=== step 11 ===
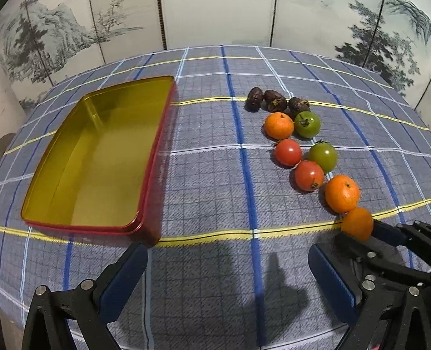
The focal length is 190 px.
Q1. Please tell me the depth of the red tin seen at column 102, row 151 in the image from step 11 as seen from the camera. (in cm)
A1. 24.1 centimetres

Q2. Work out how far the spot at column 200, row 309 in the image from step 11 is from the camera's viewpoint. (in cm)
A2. 12.9 centimetres

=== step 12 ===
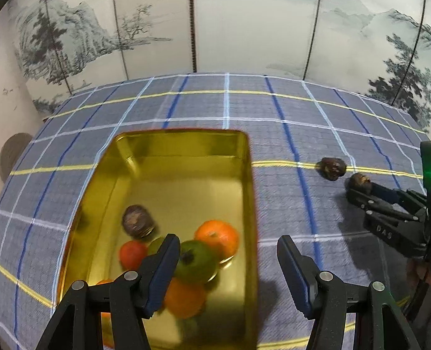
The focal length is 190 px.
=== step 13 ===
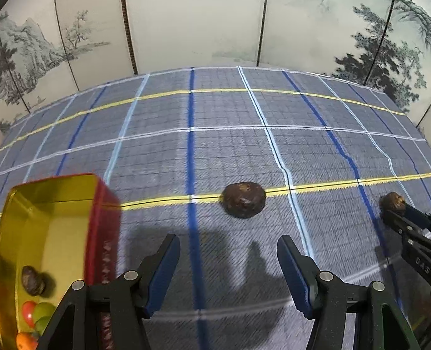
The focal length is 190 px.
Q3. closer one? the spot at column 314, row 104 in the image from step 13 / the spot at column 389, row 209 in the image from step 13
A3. the spot at column 389, row 209 in the image from step 13

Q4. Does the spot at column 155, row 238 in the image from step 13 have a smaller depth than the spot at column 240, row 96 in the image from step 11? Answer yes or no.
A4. yes

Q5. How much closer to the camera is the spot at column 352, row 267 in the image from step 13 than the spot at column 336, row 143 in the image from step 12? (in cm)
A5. 14.8 centimetres

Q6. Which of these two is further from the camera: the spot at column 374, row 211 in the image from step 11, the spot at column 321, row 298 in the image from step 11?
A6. the spot at column 374, row 211 in the image from step 11

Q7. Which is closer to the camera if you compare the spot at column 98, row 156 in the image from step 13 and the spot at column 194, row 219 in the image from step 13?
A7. the spot at column 194, row 219 in the image from step 13

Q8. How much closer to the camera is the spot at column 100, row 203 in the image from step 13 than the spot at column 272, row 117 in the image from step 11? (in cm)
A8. 8.4 centimetres

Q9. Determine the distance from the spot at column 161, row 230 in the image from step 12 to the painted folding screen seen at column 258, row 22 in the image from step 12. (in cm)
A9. 79.7 centimetres

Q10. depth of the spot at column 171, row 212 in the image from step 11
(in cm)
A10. 18.4 centimetres

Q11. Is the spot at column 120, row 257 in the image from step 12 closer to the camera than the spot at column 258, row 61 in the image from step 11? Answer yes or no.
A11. yes

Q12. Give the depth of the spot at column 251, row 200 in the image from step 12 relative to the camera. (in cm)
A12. 17.6 centimetres

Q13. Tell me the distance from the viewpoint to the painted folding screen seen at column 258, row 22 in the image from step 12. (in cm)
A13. 57.2 centimetres

